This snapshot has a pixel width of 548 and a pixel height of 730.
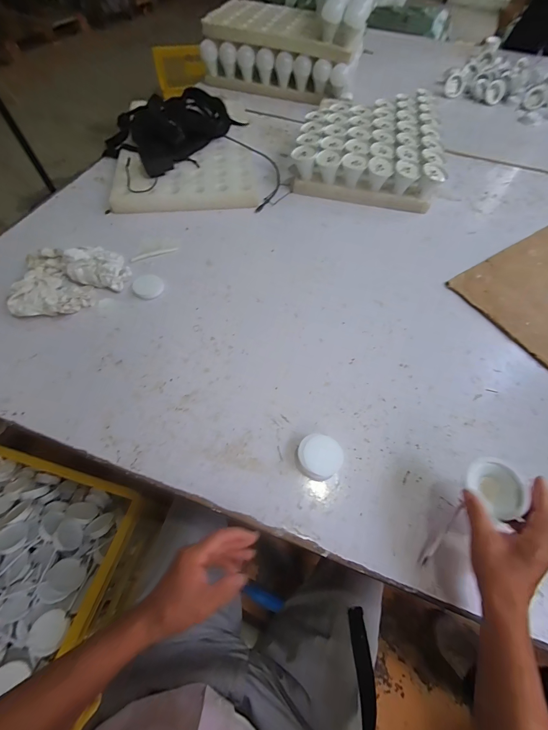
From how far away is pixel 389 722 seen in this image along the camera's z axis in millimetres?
860

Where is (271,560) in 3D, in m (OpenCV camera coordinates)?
(-0.009, 0.663, 1.002)

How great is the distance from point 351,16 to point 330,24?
0.08 meters

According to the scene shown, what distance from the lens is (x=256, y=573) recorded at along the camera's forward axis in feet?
3.32

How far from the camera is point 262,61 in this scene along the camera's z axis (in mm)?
1085

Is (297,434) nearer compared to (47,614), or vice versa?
(297,434)

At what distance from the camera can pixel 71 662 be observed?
302 mm

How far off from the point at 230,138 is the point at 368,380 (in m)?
0.83

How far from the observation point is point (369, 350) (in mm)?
571

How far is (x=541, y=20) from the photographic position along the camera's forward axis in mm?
1383

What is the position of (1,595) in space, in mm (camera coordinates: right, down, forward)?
(-585, 495, 633)

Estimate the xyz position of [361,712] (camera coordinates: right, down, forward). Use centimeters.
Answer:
(12.1, 47.8, 40.6)

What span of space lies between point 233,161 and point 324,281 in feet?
1.56

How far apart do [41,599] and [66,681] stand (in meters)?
0.53

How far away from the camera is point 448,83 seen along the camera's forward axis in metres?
1.17

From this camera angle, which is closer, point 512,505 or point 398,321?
point 512,505

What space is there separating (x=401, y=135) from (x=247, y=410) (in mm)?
873

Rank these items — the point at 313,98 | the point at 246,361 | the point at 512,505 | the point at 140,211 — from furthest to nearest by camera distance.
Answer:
the point at 313,98, the point at 140,211, the point at 246,361, the point at 512,505

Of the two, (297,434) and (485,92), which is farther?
(485,92)

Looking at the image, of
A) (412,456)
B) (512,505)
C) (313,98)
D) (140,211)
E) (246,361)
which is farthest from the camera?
(313,98)

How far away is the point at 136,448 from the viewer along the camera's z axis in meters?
0.47

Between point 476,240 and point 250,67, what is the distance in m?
1.06

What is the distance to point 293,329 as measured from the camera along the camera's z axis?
0.59 m
